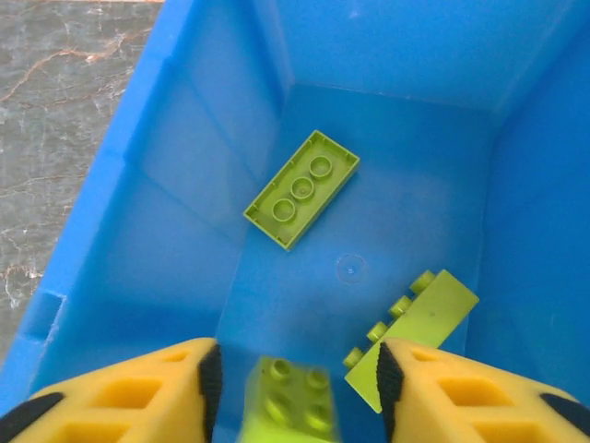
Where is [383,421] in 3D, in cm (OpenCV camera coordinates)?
(4.0, 9.6, 16.9)

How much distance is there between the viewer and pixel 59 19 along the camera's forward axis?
288mm

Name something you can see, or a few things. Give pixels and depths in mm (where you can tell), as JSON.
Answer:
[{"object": "blue bin", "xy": [138, 203], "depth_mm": 111}, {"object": "blurred olive-green lego", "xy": [290, 399]}]

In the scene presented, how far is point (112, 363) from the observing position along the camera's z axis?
113 mm

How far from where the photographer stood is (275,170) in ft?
0.706

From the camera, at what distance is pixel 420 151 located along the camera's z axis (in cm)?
20.7

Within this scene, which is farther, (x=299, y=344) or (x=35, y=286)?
(x=35, y=286)

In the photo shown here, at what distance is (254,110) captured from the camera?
0.183m

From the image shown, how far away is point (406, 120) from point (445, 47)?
1.90 inches

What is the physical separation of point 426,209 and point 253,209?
0.310 feet

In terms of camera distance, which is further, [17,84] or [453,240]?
[17,84]

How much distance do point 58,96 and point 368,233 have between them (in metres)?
0.246

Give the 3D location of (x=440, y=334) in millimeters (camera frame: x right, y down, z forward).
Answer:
(59, 48, 149)

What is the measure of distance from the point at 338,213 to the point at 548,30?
4.85 inches

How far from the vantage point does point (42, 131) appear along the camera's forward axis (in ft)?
0.841

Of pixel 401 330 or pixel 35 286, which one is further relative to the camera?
pixel 35 286

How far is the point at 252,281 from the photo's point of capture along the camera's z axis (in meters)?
0.198

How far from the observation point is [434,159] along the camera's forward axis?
20.4 cm
